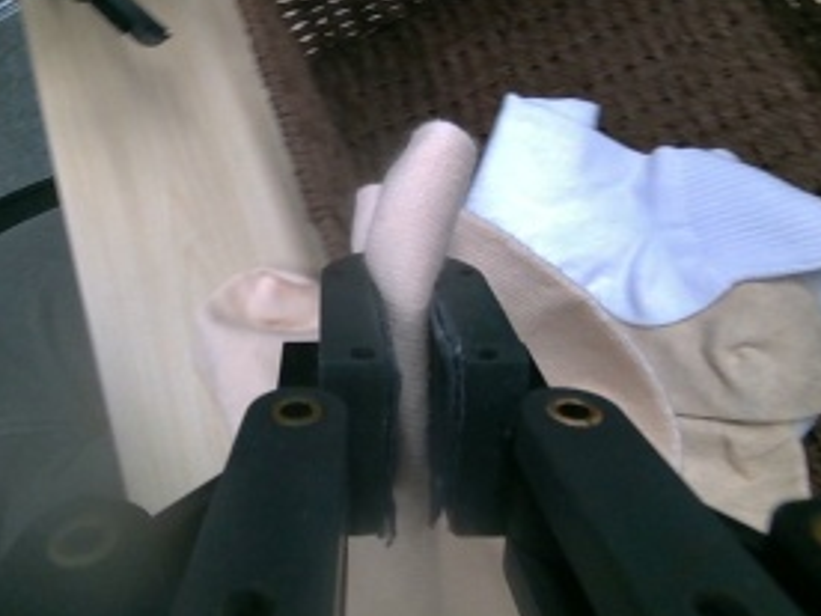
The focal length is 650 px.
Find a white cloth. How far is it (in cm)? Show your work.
Position in the image: (670, 224)
Opposite edges: (677, 321), (735, 158)
Span in pixels = √((735 − 677)² + (321 − 158)²) = 173 px
Physical span ≈ 7.9 cm
Distance from the camera = focal length × physical span / span in pixels = 650 × 7.9 / 173 = 29.7 cm
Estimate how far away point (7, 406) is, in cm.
44.5
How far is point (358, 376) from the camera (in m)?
0.077
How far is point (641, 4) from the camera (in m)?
0.347
